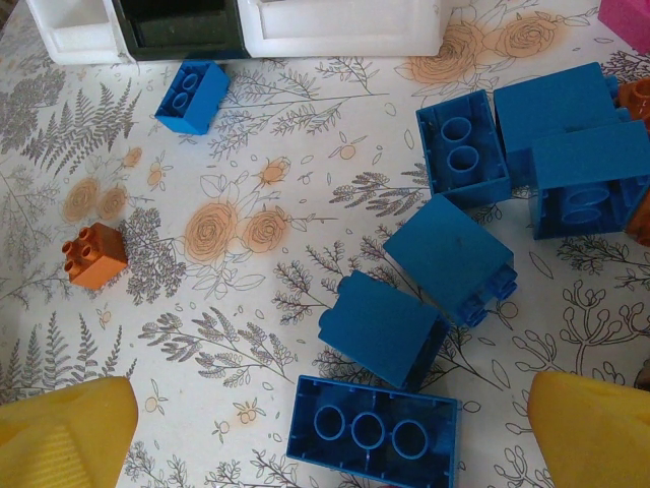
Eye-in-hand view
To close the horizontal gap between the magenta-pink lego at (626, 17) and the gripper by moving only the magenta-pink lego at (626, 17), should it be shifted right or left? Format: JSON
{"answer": "left"}
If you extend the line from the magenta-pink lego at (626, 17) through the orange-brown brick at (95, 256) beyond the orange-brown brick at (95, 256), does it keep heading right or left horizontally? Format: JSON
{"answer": "left"}
